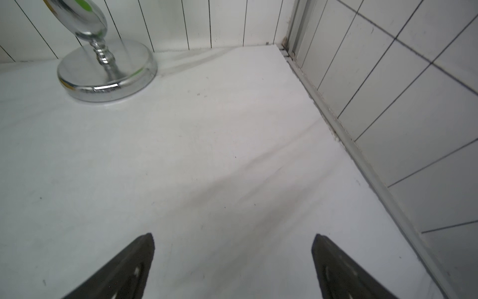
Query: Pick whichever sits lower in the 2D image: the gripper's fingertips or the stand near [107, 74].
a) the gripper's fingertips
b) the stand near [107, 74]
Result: a
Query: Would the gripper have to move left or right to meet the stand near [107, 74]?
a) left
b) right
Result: a
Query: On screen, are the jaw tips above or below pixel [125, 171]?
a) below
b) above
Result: a
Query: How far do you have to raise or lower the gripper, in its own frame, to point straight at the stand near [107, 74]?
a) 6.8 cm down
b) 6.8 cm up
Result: b
